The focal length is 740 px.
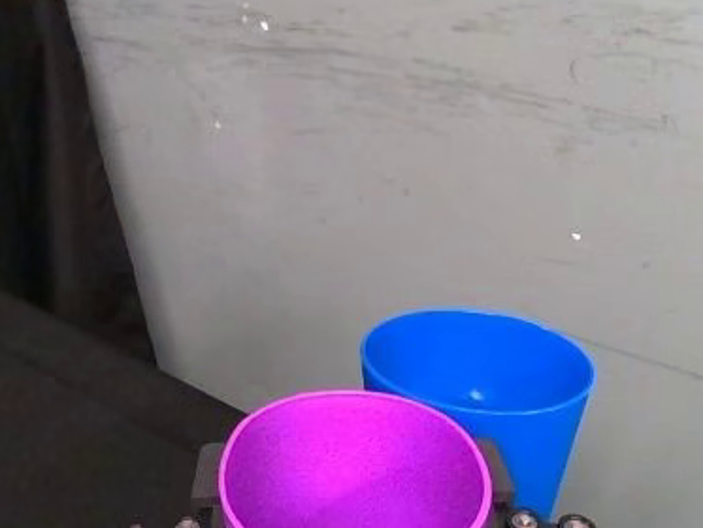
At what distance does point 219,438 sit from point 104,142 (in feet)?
2.009

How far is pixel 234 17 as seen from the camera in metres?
0.719

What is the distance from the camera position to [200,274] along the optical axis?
933mm

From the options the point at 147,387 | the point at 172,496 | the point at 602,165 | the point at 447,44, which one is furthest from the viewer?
the point at 447,44

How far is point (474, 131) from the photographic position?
604mm

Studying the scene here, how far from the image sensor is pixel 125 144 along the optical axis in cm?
92.4

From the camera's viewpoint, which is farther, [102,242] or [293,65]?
[102,242]

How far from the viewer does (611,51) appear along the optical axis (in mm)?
514

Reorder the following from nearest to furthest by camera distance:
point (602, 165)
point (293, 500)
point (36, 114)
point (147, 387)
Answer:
point (293, 500)
point (147, 387)
point (602, 165)
point (36, 114)

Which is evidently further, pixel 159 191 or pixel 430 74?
pixel 159 191

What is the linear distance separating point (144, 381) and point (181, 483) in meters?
0.106

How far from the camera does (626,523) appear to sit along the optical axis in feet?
2.210

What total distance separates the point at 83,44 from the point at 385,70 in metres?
0.457

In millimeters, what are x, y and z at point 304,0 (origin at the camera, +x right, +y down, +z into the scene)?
(-43, -238, 657)

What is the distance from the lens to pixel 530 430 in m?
0.224

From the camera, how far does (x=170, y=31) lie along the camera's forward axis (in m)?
0.785

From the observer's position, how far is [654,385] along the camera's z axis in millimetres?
600

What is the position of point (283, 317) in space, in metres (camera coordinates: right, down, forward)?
(-0.079, 0.062, 0.861)

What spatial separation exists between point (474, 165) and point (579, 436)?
256mm

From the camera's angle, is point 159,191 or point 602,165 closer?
point 602,165

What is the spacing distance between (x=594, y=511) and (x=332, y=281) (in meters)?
0.325

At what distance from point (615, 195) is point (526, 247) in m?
0.090

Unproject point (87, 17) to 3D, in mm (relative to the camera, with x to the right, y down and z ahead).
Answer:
(-321, -300, 867)
